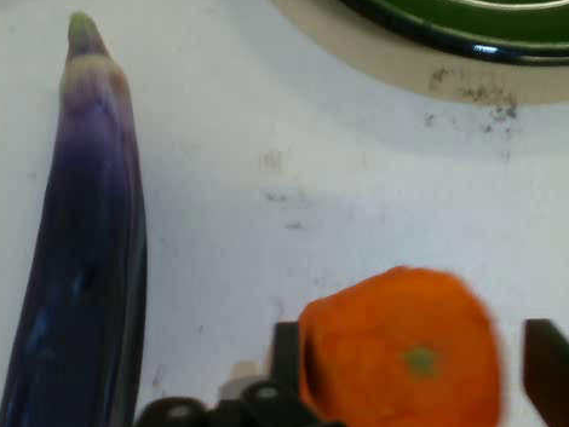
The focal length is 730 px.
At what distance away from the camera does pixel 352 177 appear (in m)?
0.28

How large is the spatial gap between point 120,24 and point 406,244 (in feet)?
0.46

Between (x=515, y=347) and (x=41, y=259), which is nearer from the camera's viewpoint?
(x=41, y=259)

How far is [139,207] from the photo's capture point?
25.5cm

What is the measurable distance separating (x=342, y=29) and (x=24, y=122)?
0.417 feet

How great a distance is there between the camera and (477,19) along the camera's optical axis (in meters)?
0.28

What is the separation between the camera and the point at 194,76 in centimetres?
28.4

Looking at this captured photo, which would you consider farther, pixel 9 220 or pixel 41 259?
pixel 9 220

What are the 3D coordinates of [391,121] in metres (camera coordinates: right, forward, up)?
(0.041, 0.279, 0.035)

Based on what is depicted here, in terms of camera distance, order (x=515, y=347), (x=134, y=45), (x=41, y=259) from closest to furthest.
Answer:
(x=41, y=259) → (x=515, y=347) → (x=134, y=45)

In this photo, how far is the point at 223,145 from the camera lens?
0.28 meters

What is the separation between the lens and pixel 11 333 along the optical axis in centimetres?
26.2

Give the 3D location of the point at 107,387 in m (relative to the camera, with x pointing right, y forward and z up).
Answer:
(-0.054, 0.223, -0.053)

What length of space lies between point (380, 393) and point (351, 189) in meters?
0.12

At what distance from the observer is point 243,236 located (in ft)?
0.88

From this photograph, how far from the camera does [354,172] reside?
27.5 centimetres
